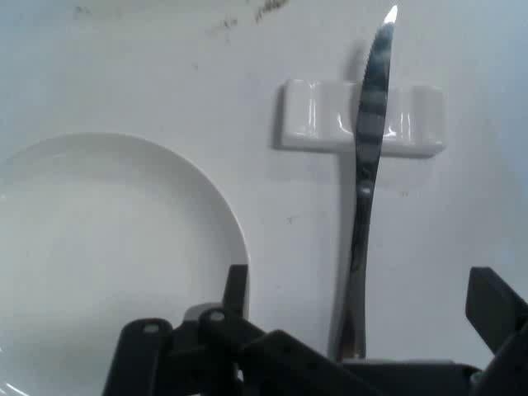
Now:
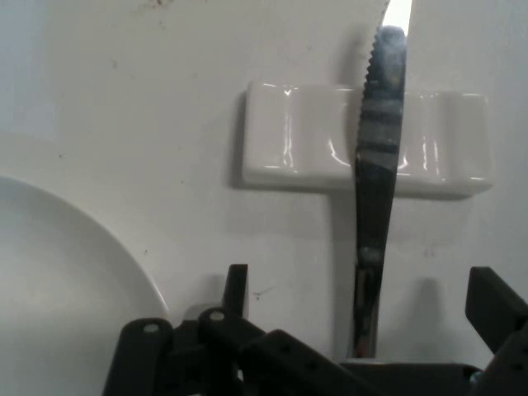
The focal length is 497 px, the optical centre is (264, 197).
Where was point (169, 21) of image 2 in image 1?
[232, 36]
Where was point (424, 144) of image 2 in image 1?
[401, 120]
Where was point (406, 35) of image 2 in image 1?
[391, 48]
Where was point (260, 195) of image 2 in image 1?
[292, 154]
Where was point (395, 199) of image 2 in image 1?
[381, 157]
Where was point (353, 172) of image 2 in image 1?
[354, 138]
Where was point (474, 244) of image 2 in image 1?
[435, 188]
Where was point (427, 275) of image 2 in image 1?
[402, 208]
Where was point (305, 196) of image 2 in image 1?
[322, 155]
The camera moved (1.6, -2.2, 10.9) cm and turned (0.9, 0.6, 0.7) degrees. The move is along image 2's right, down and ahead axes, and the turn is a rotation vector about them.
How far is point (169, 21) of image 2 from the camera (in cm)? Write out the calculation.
Match in image 1: (232, 36)
Lens distortion: small
Corrected for the turn = (232, 36) rotated by (-0.9, -0.6, -0.7) degrees = (225, 45)
Parallax in x = 225 - 169 = 56 px
Pixels from centre = 225 - 264 = -39 px
Depth = (focal length * move right - pixels from centre * move ahead) / parallax = (497 * 1.6 - (-39) * 10.9) / 56 = (795.2 - (-425.1)) / 56 = 1220.3 / 56 = 21.8 cm
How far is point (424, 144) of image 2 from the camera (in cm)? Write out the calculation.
Match in image 1: (401, 120)
Lens distortion: small
Corrected for the turn = (401, 120) rotated by (-0.9, -0.6, -0.7) degrees = (394, 127)
Parallax in x = 394 - 424 = -30 px
Pixels from centre = 394 - 264 = 130 px
Depth = (focal length * move right - pixels from centre * move ahead) / parallax = (497 * 1.6 - 130 * 10.9) / (-30) = (795.2 - 1417) / (-30) = -621.8 / (-30) = 20.7 cm
